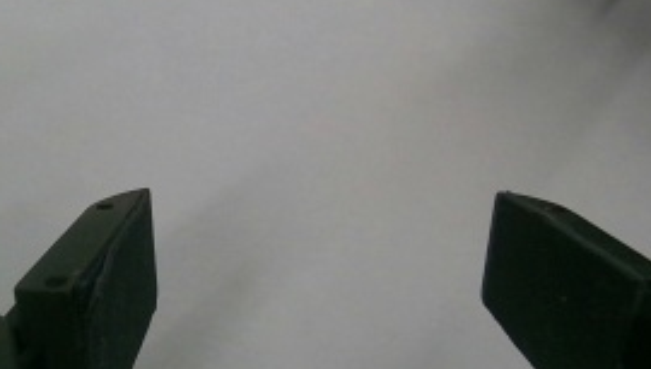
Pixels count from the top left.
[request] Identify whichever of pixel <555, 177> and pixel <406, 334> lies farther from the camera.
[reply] pixel <555, 177>
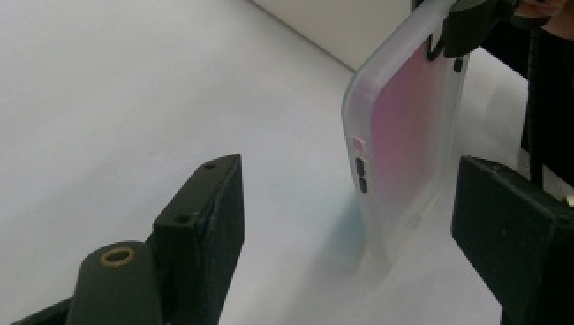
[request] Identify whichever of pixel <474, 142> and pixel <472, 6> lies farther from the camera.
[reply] pixel <474, 142>
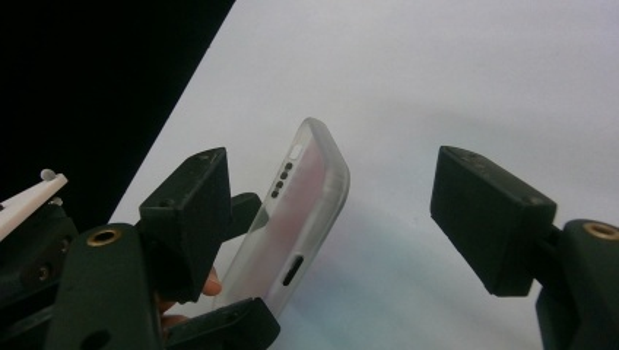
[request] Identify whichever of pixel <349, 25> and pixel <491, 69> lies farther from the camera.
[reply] pixel <349, 25>
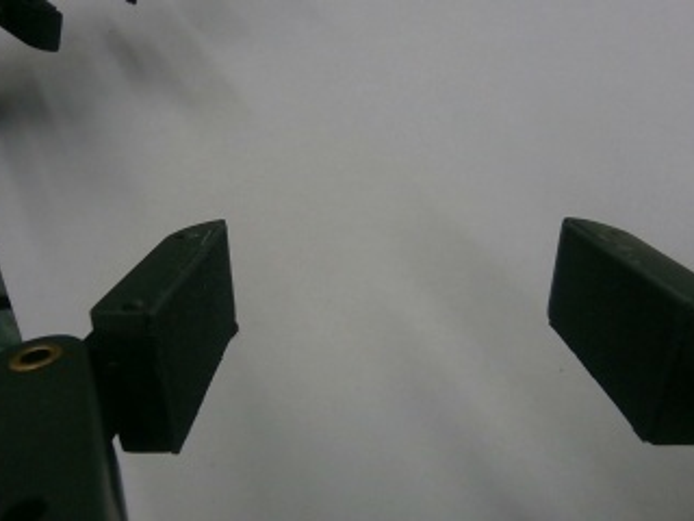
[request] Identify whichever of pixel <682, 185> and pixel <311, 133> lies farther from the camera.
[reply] pixel <311, 133>
